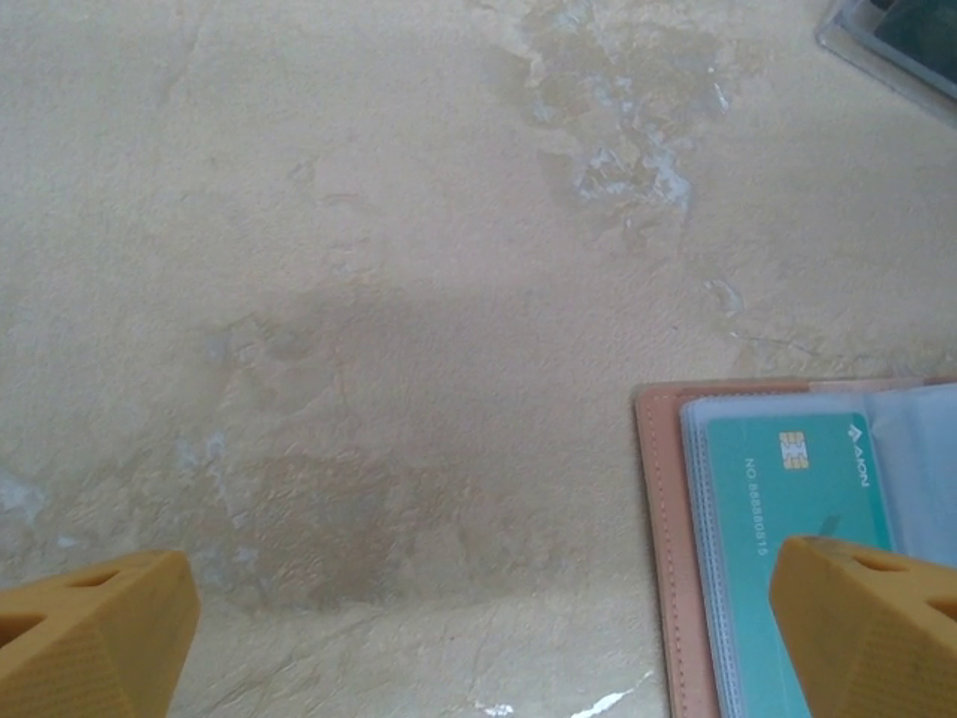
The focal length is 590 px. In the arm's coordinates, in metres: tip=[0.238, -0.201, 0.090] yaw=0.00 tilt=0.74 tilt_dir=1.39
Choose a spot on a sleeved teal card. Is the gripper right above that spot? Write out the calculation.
Sleeved teal card: at (788, 474)
Where the gripper would land: (435, 545)
Offset right in the picture ≈ 0.102 m
Offset up in the picture ≈ 0.020 m
Picture right, in the arm's axes = (cos(yaw), sin(yaw)) = (cos(0.00), sin(0.00)) = (1.000, 0.000)
Picture up, in the arm's axes = (-sin(yaw), cos(yaw)) = (0.000, 1.000)
Move = offset right × picture right + offset up × picture up = 0.102 × (1.000, 0.000) + 0.020 × (0.000, 1.000) = (0.102, 0.020) m
New position = tip + move = (0.238, -0.201) + (0.102, 0.020) = (0.340, -0.181) m
Distance to move = √(0.102² + 0.020²) = 0.104 m
Lined up (within 0.02 m)? 0.104 ≥ 0.02, so no
